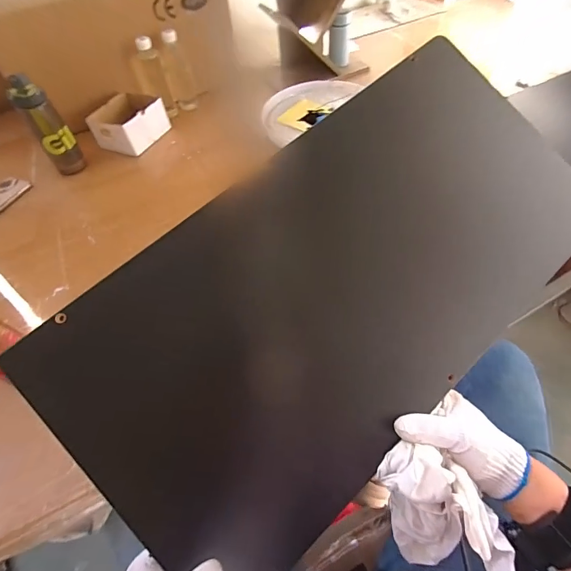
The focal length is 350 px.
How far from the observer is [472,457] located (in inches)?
12.35

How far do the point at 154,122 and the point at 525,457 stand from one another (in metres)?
0.994

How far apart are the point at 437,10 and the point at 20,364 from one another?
1767 millimetres

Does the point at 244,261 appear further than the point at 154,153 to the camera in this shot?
No

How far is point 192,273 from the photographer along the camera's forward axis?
556 millimetres

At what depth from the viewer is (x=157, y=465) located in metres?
0.487

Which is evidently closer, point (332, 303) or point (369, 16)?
point (332, 303)

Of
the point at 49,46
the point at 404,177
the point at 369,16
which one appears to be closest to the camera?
the point at 404,177

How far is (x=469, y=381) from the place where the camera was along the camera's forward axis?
1.668ft

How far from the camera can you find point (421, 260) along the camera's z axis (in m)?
0.602

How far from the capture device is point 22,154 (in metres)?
0.915

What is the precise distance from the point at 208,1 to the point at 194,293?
85.4cm

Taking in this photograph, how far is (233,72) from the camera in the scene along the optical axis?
42.03 inches

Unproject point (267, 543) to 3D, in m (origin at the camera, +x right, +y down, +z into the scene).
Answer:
(-0.027, 0.388, 0.521)

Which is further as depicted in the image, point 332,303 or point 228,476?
point 332,303

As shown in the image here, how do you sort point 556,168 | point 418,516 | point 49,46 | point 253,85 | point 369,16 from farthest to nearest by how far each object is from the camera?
1. point 369,16
2. point 253,85
3. point 49,46
4. point 556,168
5. point 418,516

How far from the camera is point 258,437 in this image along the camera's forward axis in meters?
0.576

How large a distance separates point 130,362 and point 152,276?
0.122m

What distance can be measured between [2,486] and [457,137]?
81.3 cm

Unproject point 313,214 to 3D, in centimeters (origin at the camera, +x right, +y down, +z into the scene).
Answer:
(5.3, -13.3, 64.9)

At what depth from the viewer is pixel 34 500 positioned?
445mm

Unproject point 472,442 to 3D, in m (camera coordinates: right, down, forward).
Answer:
(0.169, 0.142, 0.313)

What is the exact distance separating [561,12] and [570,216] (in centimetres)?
89.9
